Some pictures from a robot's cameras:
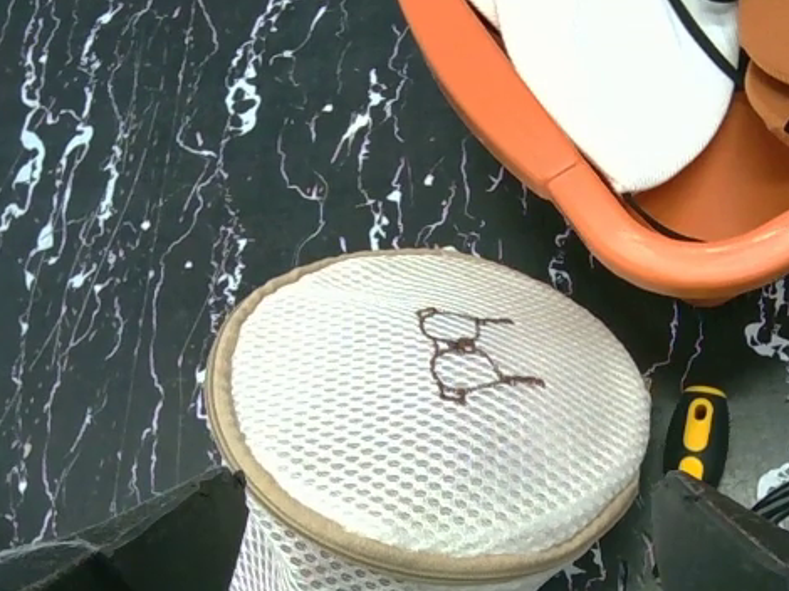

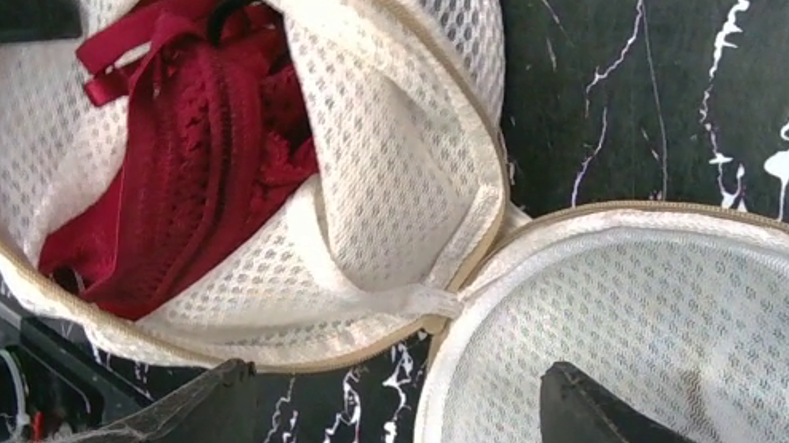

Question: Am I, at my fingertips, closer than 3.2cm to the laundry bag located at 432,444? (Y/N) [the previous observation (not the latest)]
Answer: N.

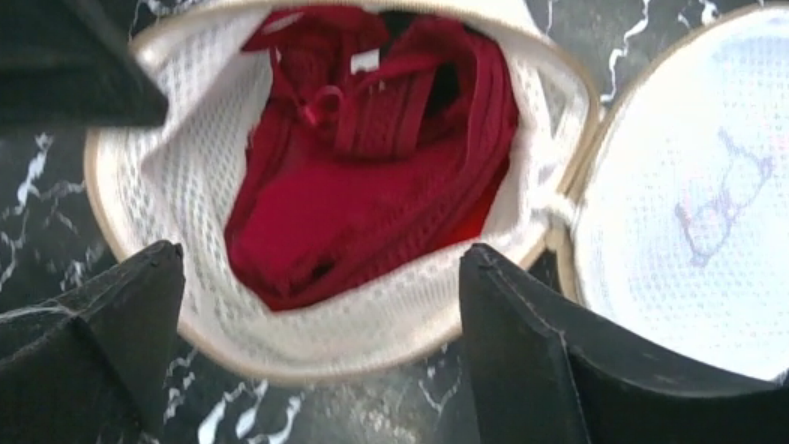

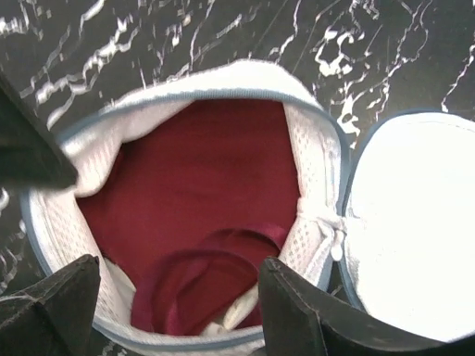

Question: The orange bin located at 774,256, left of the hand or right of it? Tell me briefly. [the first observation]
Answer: Right, as far as I can tell.

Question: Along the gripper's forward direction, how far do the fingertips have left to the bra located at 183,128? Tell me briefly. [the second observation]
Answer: About 6.5cm.

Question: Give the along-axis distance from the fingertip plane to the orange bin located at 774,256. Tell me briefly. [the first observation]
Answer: Approximately 9.7cm.

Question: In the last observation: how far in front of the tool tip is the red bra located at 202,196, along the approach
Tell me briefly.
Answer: About 7.8cm, forward only.

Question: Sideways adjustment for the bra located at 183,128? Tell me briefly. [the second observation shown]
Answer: Roughly 5.5cm to the left for the bra located at 183,128.

